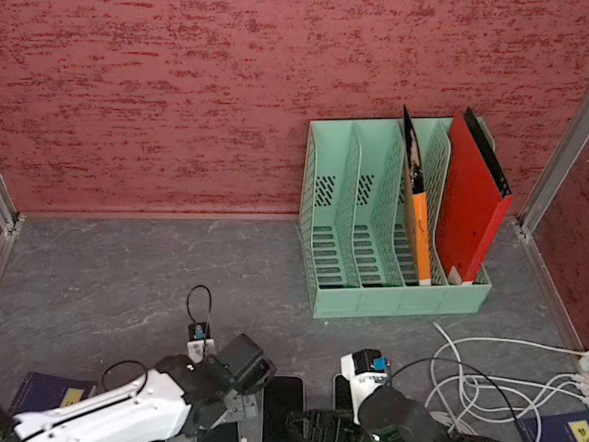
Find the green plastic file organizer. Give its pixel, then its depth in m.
(360, 257), 1.155 m
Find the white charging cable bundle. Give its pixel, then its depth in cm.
(473, 379), 93.8 cm
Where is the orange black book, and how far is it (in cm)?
(419, 225), 89.3 cm
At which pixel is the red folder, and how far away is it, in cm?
(480, 203), 86.1 cm
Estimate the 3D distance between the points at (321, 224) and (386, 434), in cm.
70.1
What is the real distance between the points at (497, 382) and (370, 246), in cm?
37.2
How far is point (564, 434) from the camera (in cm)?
91.0
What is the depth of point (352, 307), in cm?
104.5
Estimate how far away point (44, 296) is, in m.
1.095
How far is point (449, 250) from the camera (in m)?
1.057
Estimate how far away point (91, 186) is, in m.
1.212
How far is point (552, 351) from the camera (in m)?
1.010
